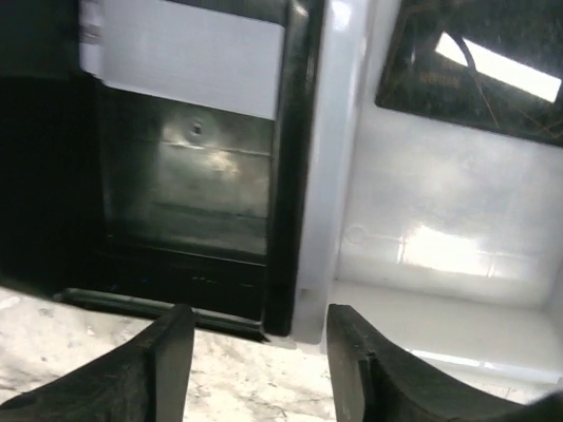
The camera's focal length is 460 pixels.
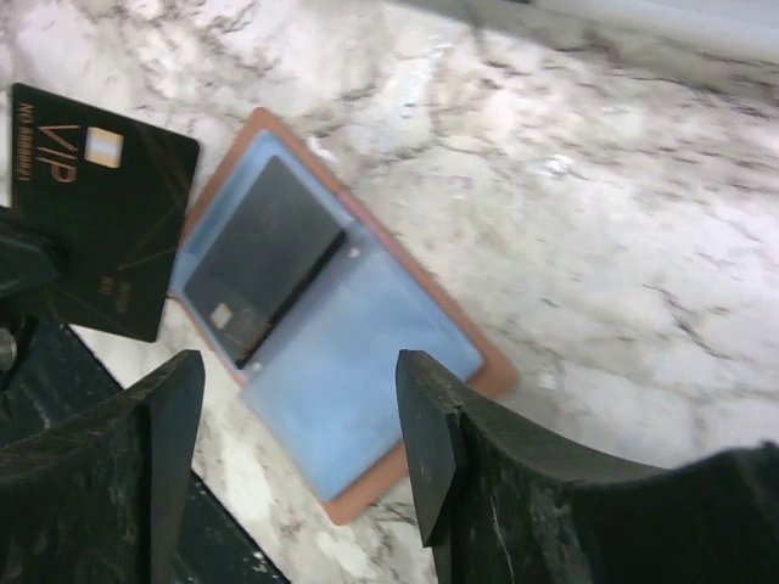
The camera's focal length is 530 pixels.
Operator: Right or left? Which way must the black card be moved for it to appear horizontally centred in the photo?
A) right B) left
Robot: A) right
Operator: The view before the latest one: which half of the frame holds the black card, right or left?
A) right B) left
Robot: A) right
